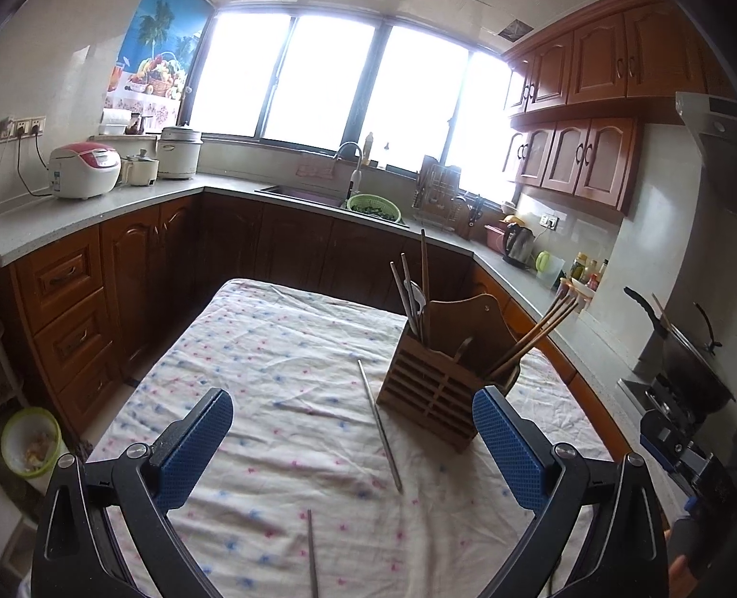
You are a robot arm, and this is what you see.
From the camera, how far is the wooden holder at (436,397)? About 34.3 centimetres from the camera.
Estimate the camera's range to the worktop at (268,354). I'd estimate 41.0 centimetres.
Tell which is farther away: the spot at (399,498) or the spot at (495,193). The spot at (495,193) lies farther out.
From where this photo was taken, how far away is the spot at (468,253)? Approximately 141.5 centimetres.
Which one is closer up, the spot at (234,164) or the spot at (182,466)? The spot at (182,466) is closest.
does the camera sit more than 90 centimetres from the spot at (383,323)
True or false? False.
